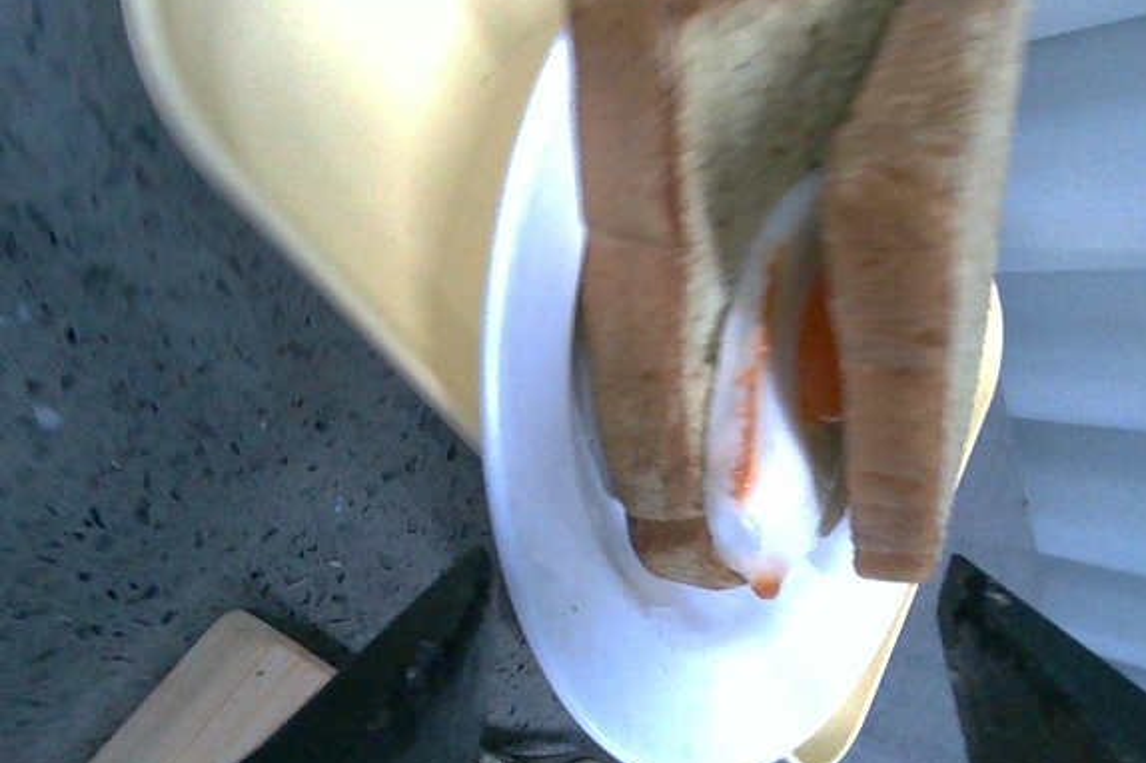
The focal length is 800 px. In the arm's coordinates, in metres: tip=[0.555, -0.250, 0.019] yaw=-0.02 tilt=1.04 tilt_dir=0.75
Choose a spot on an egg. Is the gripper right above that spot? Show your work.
Egg: pixel (773, 474)
Spot straight below the gripper: (519, 566)
Gap right in the picture ~ 0.053 m
Gap up in the picture ~ 0.017 m
Picture right, in the arm's axes = (cos(yaw), sin(yaw)) = (cos(-0.02), sin(-0.02)) = (1.000, -0.020)
Picture up, in the arm's axes = (-sin(yaw), cos(yaw)) = (0.020, 1.000)
Move = gap right * picture right + gap up * picture up = 0.053 * (1.000, -0.020) + 0.017 * (0.020, 1.000) = (0.053, 0.016) m
New position = tip + move = (0.555, -0.250) + (0.053, 0.016) = (0.608, -0.234) m
Length of the move = sqrt(0.053**2 + 0.016**2) = 0.055 m
Lined up (within 0.02 m)? 0.055 >= 0.02, so no
